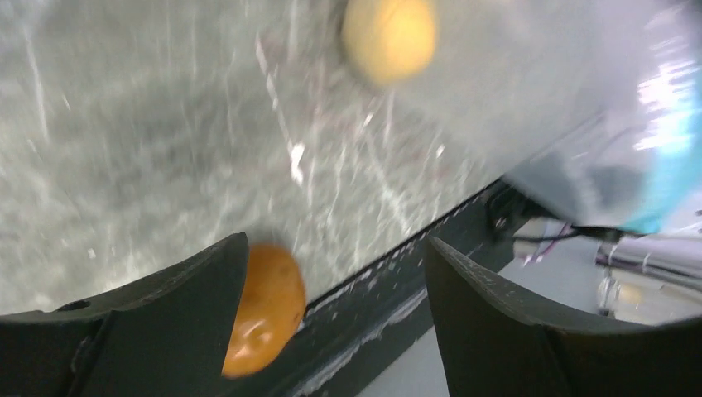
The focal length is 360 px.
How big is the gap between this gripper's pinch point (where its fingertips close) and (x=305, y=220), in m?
0.16

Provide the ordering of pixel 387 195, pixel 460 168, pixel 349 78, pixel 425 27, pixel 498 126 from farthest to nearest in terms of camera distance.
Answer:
pixel 498 126
pixel 460 168
pixel 387 195
pixel 349 78
pixel 425 27

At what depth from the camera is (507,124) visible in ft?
1.53

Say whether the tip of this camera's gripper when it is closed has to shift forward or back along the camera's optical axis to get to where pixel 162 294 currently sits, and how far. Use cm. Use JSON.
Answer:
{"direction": "back", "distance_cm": 6.6}

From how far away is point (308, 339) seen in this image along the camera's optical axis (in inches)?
12.60

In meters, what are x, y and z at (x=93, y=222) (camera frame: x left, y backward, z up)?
(0.155, -0.214, -0.013)

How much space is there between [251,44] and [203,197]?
0.12 metres

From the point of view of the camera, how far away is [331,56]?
297mm

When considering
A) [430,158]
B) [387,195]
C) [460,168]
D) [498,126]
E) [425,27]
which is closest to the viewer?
[425,27]

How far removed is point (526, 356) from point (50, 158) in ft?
0.81

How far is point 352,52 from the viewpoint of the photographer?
11.44 inches

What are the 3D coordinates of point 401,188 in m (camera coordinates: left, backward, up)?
(-0.053, -0.366, 0.013)

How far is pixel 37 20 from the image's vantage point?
188 mm

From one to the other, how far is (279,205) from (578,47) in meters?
0.56

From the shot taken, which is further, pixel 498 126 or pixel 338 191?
pixel 498 126

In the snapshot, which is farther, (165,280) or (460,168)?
(460,168)

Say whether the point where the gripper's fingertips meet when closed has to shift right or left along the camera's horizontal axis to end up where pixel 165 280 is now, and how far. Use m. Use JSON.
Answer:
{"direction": "left", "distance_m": 0.042}

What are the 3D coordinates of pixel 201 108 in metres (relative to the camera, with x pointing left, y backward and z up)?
(0.101, -0.242, 0.063)

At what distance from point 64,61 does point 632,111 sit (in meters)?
0.79

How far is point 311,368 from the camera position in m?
0.32

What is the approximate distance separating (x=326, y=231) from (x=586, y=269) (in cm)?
62.9

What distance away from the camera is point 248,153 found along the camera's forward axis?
26.6 cm

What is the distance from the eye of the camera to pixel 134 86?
21.7 cm

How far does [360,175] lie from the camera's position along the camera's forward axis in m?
0.33

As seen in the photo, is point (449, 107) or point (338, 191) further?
point (449, 107)

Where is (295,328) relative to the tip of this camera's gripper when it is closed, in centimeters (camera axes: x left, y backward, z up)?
(3.3, -10.4, -7.3)

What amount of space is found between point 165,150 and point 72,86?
0.06 meters
